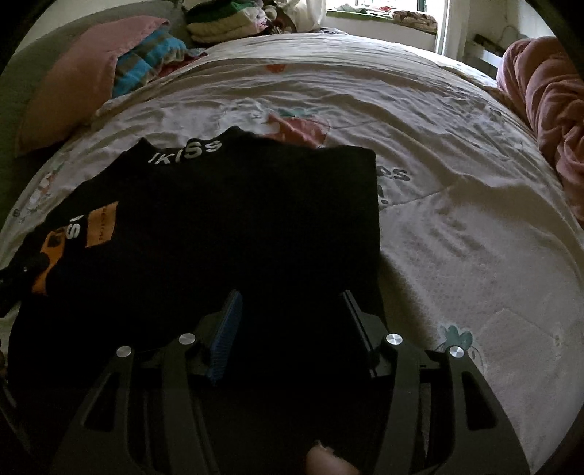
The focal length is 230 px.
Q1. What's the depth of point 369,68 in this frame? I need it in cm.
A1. 34.0 cm

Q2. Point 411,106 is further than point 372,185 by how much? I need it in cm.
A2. 10.0 cm

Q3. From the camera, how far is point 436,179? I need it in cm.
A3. 17.5 cm

